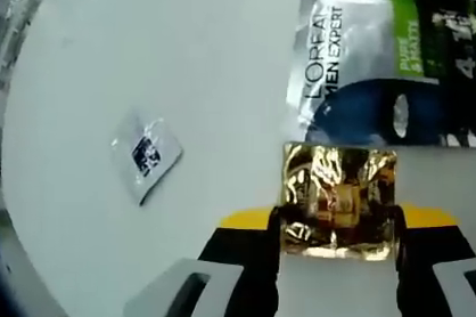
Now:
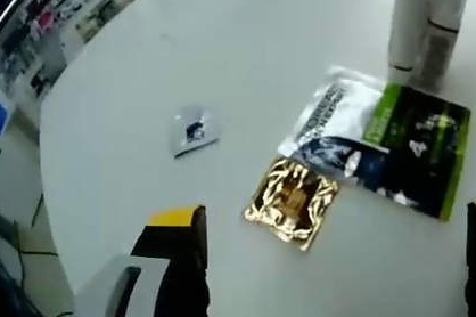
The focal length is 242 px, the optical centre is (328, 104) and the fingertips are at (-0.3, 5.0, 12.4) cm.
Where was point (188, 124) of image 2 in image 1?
[133, 147]
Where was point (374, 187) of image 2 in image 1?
[436, 138]
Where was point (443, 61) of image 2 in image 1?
out of view
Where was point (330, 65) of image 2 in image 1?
out of view
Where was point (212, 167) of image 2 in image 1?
[190, 196]
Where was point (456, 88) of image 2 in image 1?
out of view
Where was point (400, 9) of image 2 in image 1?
out of view
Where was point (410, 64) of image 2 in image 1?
out of view
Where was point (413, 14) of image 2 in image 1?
out of view
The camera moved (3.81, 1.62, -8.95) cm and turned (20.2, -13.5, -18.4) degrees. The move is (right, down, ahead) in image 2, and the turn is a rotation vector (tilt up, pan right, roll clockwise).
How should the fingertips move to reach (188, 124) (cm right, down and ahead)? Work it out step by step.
Same point in image 1: (133, 147)
Lens distortion: too large to triangulate
Estimated depth ≈ 24.2 cm
Right of the camera ≈ -15.9 cm
Down from the camera ≈ 2.2 cm
Offset = (right, down, depth) - fingertips = (-15.9, 2.2, 24.2) - (-0.3, 5.0, 12.4) = (-15.6, -2.8, 11.8) cm
If I closed now, would that point be between the fingertips? no
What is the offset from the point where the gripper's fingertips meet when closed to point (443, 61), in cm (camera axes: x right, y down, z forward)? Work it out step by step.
Same point in image 1: out of view, so can't triangulate
Estimated depth ≈ 20.1 cm
Right of the camera ≈ 10.5 cm
Down from the camera ≈ -4.0 cm
Offset = (right, down, depth) - fingertips = (10.5, -4.0, 20.1) - (-0.3, 5.0, 12.4) = (10.8, -9.0, 7.7) cm
If I closed now, would that point be between the fingertips? no
